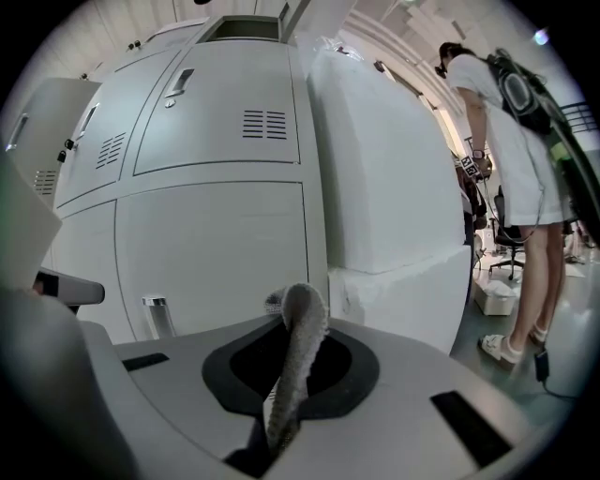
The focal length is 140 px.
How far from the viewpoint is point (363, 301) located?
145mm

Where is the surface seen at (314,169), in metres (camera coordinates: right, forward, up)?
(0.024, 0.198, 0.111)

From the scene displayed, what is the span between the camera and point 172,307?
14.3 cm

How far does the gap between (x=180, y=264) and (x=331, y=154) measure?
0.891ft

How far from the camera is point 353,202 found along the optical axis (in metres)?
0.185

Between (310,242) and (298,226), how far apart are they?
1.09 inches

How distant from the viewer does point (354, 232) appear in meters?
0.189

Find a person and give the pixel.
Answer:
[515,158]

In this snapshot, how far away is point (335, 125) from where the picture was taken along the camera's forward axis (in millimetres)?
187

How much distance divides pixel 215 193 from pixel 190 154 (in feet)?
0.244

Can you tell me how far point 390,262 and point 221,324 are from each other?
247mm

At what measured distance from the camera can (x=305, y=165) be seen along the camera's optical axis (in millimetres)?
195

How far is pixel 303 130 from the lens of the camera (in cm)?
19.5

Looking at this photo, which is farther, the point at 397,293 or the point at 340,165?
the point at 340,165

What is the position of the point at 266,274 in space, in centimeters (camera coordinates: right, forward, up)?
(-4.1, 17.9, -4.1)

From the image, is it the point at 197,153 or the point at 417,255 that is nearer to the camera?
the point at 197,153

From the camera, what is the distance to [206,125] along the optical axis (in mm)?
153
